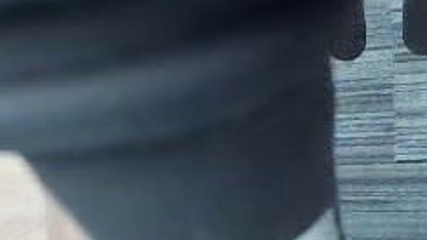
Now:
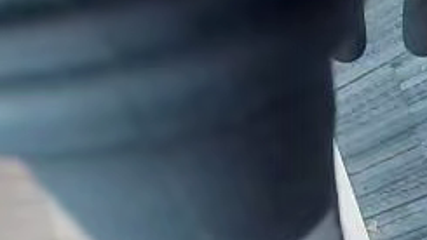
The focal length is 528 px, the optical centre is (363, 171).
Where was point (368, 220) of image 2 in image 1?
hidden
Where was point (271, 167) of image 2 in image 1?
on the gripper
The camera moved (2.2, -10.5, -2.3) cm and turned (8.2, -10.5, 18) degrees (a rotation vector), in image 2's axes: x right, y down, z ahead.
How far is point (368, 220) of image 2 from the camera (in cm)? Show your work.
In image 1: hidden, so can't triangulate
Depth by eye ≈ 70.7 cm
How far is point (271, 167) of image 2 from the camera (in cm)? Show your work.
In image 1: it moves with the camera, so can't triangulate
Depth by eye ≈ 5.7 cm
